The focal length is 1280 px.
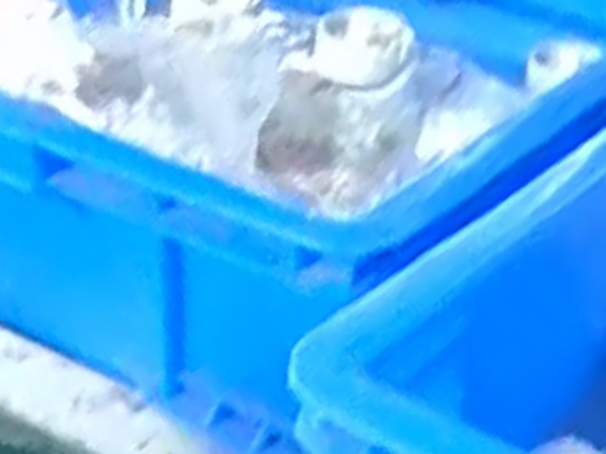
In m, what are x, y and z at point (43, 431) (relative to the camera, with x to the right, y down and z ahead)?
(-0.108, 0.085, 0.529)

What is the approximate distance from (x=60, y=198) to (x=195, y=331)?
0.078 meters

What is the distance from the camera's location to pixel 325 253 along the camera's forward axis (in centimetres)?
44.8

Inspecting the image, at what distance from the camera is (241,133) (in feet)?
1.757

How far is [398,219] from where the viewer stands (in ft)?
1.493

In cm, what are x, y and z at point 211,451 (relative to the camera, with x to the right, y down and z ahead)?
(-3.8, 9.1, 52.1)

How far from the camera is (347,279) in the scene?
452mm

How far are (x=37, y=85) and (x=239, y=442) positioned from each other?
0.175 metres

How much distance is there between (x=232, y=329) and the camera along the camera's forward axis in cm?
50.7

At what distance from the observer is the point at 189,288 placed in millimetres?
511

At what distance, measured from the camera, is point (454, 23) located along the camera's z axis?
38.75 inches

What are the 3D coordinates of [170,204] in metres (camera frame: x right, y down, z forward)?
(-0.050, -0.009, 0.482)

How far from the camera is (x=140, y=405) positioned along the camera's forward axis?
55.6cm

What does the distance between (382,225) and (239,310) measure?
0.077 meters

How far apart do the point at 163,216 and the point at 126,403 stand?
0.363 ft

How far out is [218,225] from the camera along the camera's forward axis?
470 mm
